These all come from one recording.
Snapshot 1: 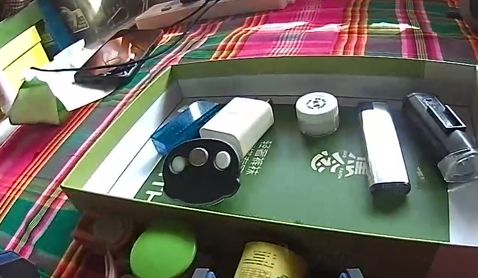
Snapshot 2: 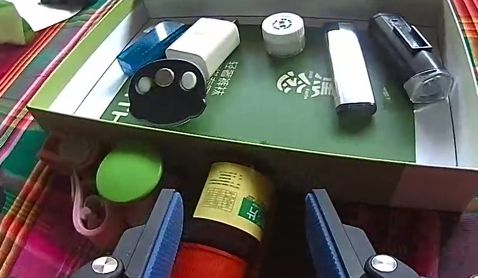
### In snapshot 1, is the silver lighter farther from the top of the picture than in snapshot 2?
yes

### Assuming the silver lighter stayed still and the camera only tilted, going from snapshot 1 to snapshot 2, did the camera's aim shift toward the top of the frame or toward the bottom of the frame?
toward the bottom of the frame

